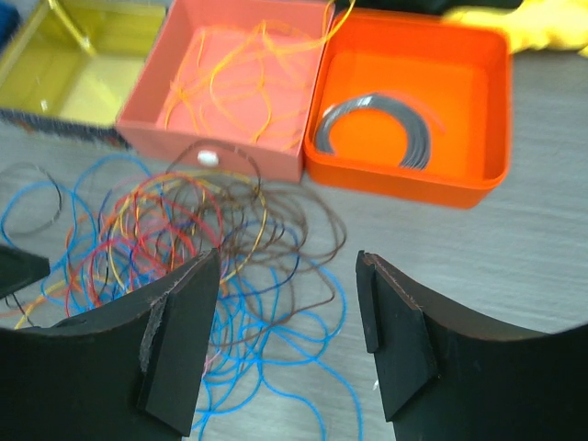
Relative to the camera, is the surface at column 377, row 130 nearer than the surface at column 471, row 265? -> No.
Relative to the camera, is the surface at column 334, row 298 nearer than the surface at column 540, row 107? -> Yes.
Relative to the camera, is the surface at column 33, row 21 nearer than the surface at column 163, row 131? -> No.
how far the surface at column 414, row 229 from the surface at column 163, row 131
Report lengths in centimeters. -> 26.0cm.
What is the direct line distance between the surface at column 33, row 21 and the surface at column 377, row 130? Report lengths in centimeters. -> 42.3cm.
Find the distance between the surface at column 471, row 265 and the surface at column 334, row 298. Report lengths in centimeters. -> 13.4cm.
